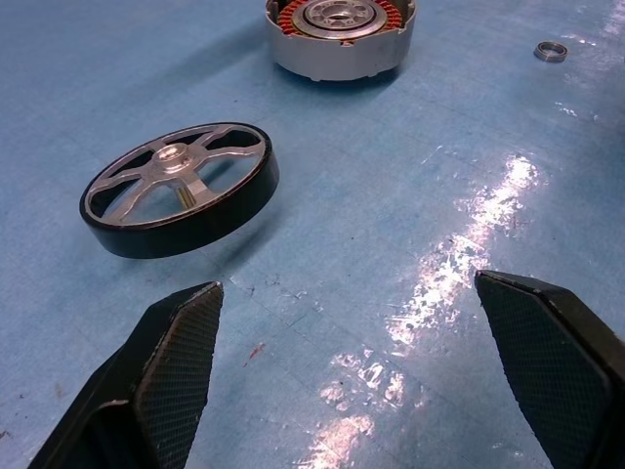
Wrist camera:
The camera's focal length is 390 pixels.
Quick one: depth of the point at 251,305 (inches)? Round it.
6
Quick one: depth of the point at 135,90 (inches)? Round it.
10
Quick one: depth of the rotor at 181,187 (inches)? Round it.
6
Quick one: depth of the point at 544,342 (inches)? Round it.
3
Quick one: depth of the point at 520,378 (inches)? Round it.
3
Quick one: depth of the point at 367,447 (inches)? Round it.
5
